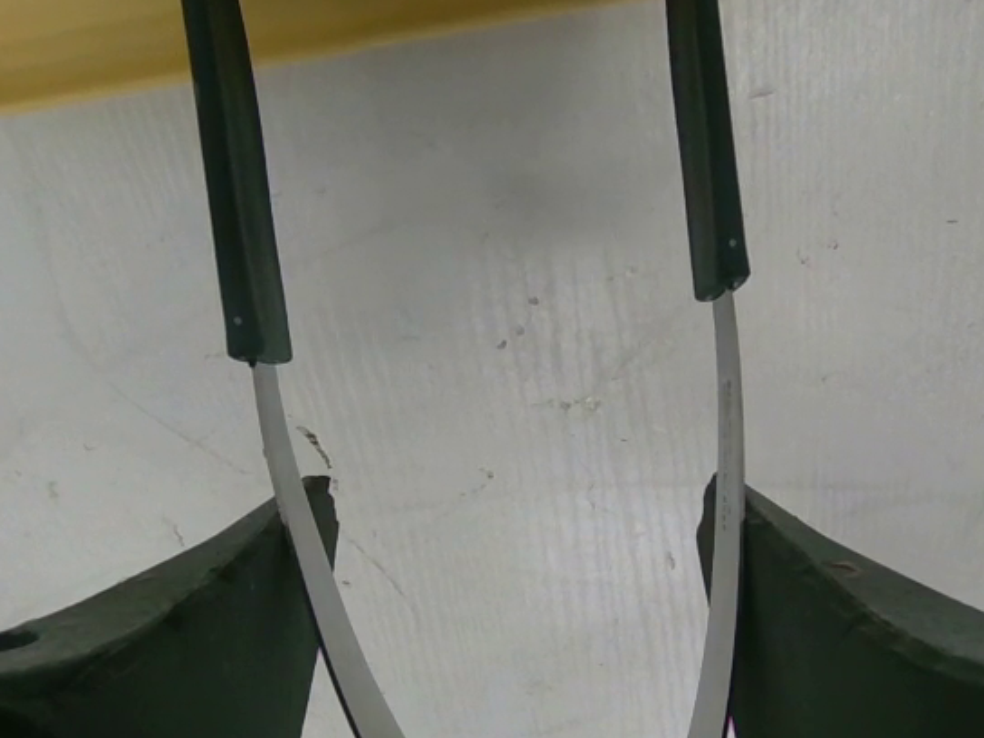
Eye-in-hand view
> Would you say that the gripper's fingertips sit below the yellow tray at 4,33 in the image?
Yes.
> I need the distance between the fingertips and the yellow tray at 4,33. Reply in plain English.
It's 16.9 cm.
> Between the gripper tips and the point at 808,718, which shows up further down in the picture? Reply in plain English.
The point at 808,718 is further down in the picture.
